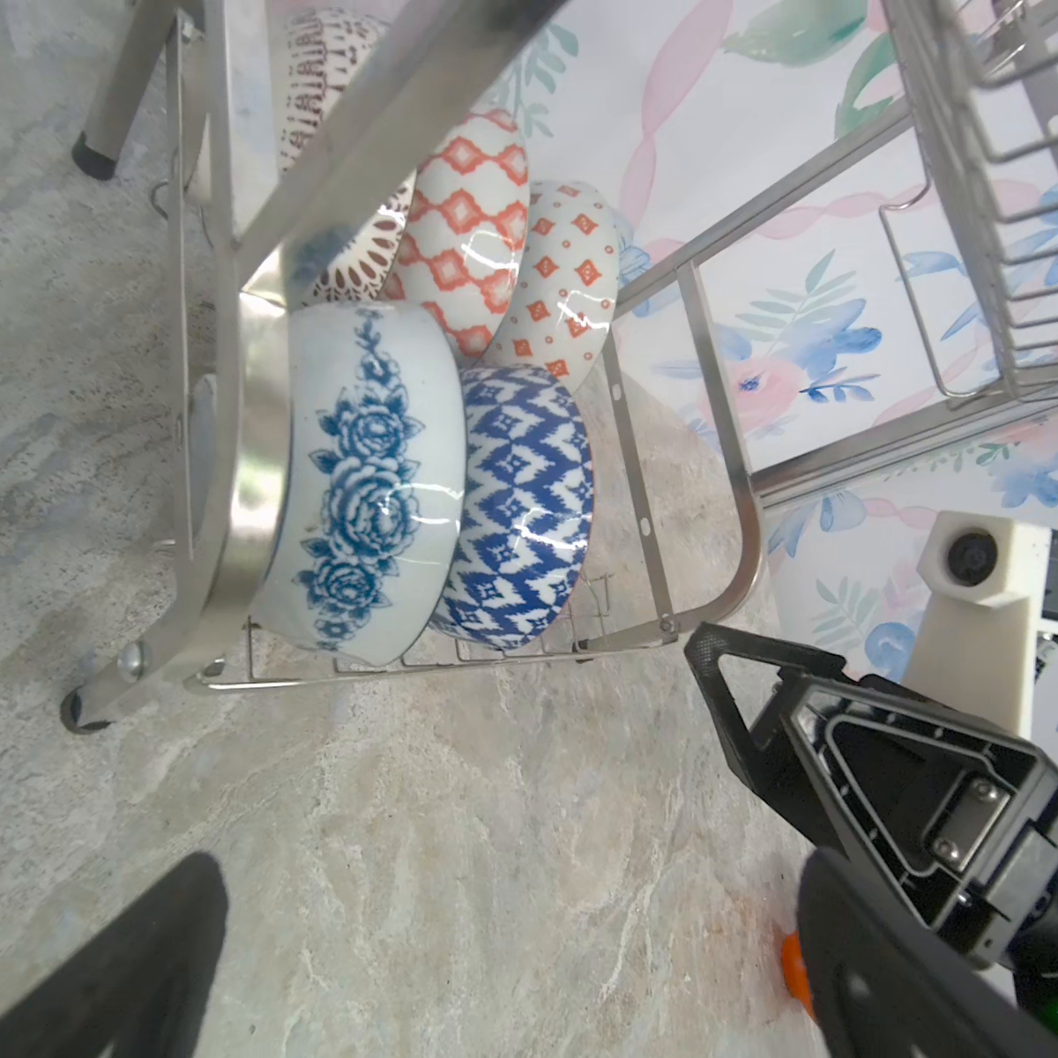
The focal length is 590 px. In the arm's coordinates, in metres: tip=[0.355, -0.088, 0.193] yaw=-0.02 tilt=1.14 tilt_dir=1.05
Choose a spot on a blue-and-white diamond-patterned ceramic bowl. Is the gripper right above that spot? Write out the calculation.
Blue-and-white diamond-patterned ceramic bowl: pixel (523, 538)
Going straight down, the gripper lands at: (124, 874)
Error right in the picture: about 0.062 m
Error up in the picture: about 0.097 m
Picture right, in the arm's axes = (cos(yaw), sin(yaw)) = (cos(-0.02), sin(-0.02)) = (1.000, -0.020)
Picture up, in the arm's axes = (-sin(yaw), cos(yaw)) = (0.020, 1.000)
Move = error right * picture right + error up * picture up = 0.062 * (1.000, -0.020) + 0.097 * (0.020, 1.000) = (0.064, 0.096) m
New position = tip + move = (0.355, -0.088) + (0.064, 0.096) = (0.419, 0.008) m
Length of the move = sqrt(0.064^2 + 0.096^2) = 0.115 m
Lined up (within 0.02 m)? 0.115 >= 0.02, so no
